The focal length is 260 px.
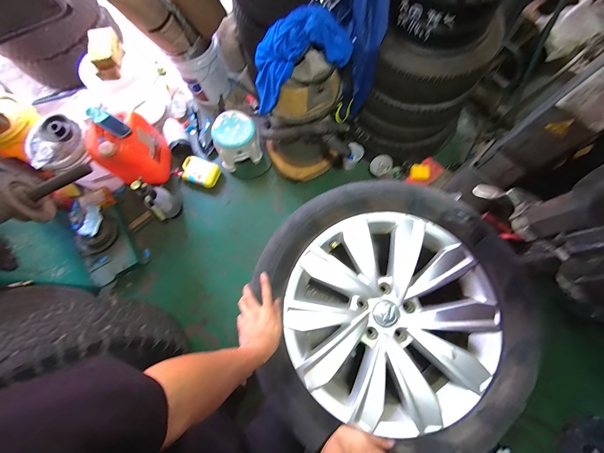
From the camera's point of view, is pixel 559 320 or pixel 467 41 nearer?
pixel 467 41

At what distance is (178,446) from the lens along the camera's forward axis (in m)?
0.367

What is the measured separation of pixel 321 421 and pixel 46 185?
3.512 ft

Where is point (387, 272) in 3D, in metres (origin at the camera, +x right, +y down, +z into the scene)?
(0.208, 0.111, 0.637)

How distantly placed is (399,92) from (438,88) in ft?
0.465

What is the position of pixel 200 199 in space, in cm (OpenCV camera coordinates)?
(-60.8, -16.1, 158.3)

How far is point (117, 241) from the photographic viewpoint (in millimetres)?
1424

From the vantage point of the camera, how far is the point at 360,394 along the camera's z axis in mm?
551

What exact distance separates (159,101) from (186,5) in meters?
0.670

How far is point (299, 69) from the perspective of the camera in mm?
927

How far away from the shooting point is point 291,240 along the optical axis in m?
0.637

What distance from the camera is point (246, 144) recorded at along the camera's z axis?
4.659 ft

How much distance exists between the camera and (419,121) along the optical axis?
46.02 inches

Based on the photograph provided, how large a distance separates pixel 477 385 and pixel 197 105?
1890 mm

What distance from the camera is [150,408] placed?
0.264 metres

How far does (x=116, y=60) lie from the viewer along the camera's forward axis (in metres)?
1.396

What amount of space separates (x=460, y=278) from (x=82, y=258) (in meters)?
1.657

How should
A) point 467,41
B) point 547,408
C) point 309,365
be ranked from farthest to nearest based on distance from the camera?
point 547,408 > point 467,41 > point 309,365

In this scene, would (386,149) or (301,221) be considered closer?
(301,221)

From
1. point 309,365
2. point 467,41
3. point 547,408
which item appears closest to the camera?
point 309,365

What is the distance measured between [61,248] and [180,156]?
760 mm

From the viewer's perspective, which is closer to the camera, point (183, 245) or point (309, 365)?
point (309, 365)

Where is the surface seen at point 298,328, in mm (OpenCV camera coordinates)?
(-9, 231, 596)
